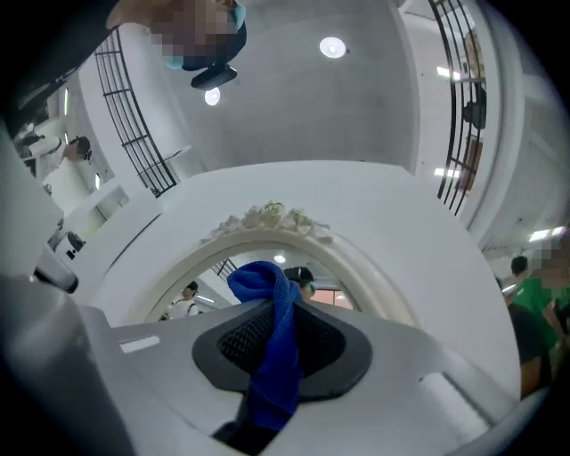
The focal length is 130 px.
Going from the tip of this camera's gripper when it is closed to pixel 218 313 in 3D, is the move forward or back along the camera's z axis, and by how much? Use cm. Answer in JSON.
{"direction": "back", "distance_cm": 3.4}

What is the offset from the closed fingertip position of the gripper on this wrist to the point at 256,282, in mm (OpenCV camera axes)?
(-17, -7, 10)

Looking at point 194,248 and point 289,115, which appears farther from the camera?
point 289,115

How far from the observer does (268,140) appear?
3575mm

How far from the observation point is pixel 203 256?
293 mm

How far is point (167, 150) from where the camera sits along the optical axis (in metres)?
3.00

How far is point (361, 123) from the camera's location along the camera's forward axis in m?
2.60

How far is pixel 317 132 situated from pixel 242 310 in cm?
416.9

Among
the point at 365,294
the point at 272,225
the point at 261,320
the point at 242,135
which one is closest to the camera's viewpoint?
the point at 261,320

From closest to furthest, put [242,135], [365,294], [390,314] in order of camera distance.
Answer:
[390,314] → [365,294] → [242,135]

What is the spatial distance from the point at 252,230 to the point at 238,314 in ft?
0.74

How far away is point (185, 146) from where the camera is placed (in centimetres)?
343.1

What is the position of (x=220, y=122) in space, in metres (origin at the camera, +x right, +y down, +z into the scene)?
(-1.956, -3.368, 3.257)

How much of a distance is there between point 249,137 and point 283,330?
15.407ft

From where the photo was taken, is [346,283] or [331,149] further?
[331,149]

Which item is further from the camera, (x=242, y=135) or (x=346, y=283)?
(x=242, y=135)

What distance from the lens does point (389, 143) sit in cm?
264.6

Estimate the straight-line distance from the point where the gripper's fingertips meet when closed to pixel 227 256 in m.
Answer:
0.25

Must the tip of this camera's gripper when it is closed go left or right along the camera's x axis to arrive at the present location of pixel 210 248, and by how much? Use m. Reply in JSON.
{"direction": "left", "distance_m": 0.167}

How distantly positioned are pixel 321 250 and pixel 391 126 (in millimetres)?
4288

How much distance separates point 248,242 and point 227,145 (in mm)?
4884

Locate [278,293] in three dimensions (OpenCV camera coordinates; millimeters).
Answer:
(-4, 49, 102)

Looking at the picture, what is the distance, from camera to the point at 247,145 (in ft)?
12.44

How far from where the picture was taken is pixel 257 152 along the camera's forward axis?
3927mm

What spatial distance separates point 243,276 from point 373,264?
0.16 m

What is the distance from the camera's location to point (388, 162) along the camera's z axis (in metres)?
3.01

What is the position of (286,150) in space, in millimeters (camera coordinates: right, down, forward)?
(73, -2447, 3682)
